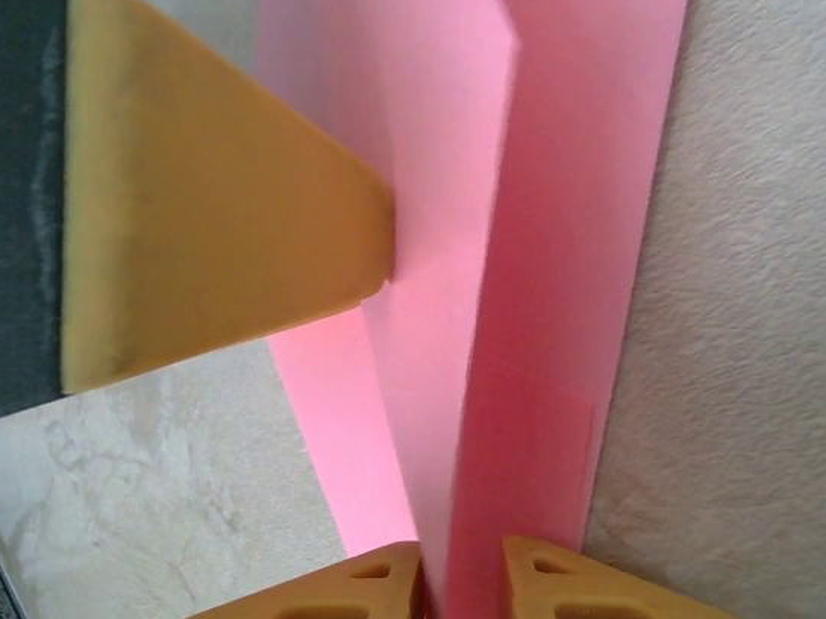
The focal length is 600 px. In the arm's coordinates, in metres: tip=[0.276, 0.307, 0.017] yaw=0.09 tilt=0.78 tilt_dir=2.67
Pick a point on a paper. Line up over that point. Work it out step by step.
Paper: pixel (452, 398)
Going straight down, the gripper lands at: (464, 565)
Gap right in the picture ≈ -0.001 m
Gap up in the picture ≈ 0.027 m
Picture right, in the arm's axes = (cos(yaw), sin(yaw)) = (cos(0.09), sin(0.09)) = (0.996, 0.090)
Picture up, in the arm's axes = (-sin(yaw), cos(yaw)) = (-0.090, 0.996)
Move = gap right × picture right + gap up × picture up = -0.001 × (0.996, 0.090) + 0.027 × (-0.090, 0.996) = (-0.003, 0.027) m
Target = tip + move = (0.276, 0.307) + (-0.003, 0.027) = (0.273, 0.334) m
Distance to move = √((-0.003)² + 0.027²) = 0.027 m
Already lined up (within 0.02 m)? 0.027 ≥ 0.02, so no
